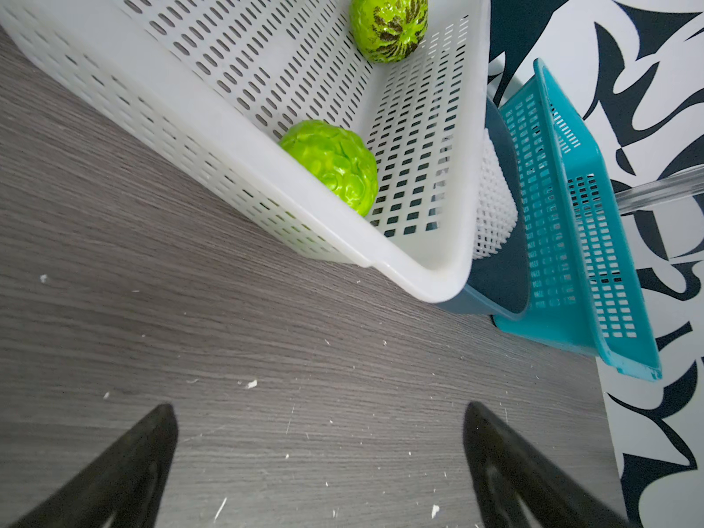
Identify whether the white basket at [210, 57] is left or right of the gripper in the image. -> left
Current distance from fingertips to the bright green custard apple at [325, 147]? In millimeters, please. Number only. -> 127
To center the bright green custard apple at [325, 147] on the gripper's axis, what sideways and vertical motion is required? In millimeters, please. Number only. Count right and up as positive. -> [7, 64]
